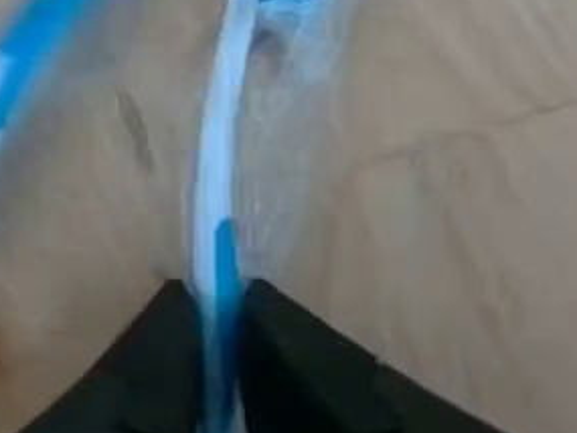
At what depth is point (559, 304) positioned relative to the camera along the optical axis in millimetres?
94

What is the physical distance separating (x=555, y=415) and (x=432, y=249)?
0.089 ft

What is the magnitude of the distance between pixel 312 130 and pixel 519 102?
0.028m

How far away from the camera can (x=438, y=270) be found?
91 millimetres

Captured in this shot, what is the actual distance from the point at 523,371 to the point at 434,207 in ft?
0.079

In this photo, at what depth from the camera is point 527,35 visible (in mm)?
93

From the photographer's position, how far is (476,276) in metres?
0.093

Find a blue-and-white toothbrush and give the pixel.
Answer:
(217, 160)

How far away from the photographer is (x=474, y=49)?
91 mm

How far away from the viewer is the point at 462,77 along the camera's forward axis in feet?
0.296

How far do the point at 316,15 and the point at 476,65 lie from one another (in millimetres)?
22

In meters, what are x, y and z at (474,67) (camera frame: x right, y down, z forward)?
(0.024, -0.020, 0.091)

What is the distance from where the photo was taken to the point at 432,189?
9.1 cm

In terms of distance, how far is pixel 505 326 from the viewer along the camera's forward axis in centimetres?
9.2

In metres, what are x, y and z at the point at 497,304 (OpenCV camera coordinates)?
(0.026, 0.011, 0.092)
